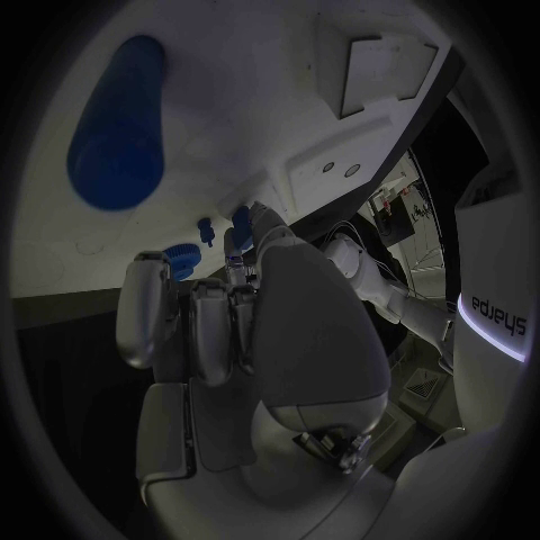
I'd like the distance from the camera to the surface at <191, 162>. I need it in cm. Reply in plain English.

The surface at <191, 162> has a depth from the camera of 7.4 centimetres.

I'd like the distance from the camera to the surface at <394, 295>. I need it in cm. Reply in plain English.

The surface at <394, 295> has a depth from the camera of 40.4 centimetres.

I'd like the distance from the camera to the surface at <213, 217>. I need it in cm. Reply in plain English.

The surface at <213, 217> has a depth from the camera of 13.8 centimetres.

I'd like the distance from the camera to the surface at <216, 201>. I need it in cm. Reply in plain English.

The surface at <216, 201> has a depth from the camera of 12.0 centimetres.

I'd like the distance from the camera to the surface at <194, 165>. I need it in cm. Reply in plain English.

The surface at <194, 165> has a depth from the camera of 7.7 centimetres.

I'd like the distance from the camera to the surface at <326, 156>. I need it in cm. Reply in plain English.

The surface at <326, 156> has a depth from the camera of 11.4 centimetres.

